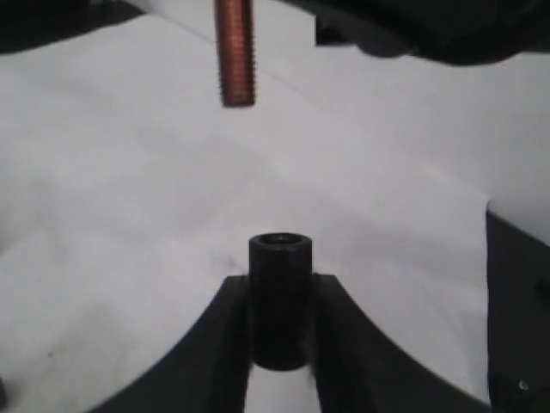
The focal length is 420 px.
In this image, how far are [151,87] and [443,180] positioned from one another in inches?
16.78

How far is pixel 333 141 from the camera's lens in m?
0.628

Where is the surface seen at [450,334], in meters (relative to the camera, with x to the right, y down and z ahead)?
(0.183, 0.144, 0.427)

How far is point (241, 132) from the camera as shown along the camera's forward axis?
0.578 meters

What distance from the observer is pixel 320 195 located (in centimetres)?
53.1

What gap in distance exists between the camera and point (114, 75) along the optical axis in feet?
1.904

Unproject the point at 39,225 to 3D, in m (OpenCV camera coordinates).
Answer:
(-0.196, 0.029, 0.363)

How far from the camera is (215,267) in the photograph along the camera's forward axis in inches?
15.49

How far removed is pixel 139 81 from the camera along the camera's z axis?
0.591 m

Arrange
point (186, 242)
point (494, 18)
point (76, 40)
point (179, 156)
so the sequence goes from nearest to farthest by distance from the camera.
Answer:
point (494, 18), point (186, 242), point (179, 156), point (76, 40)

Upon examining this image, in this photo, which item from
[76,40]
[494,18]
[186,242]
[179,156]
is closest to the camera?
[494,18]

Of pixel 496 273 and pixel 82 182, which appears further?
pixel 496 273

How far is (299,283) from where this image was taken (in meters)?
0.106

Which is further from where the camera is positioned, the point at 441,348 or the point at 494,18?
the point at 441,348

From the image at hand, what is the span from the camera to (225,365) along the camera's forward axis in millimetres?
76

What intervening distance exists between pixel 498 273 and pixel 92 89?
21.99 inches

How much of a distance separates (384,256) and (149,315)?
27.2 centimetres

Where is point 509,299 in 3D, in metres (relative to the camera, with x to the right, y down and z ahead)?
(0.280, 0.127, 0.495)

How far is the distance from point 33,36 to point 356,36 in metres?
0.607

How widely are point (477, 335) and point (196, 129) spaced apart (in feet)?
1.314

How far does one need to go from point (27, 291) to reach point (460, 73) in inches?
19.02

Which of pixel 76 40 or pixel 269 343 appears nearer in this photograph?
pixel 269 343

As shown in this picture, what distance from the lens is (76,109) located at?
0.496 metres
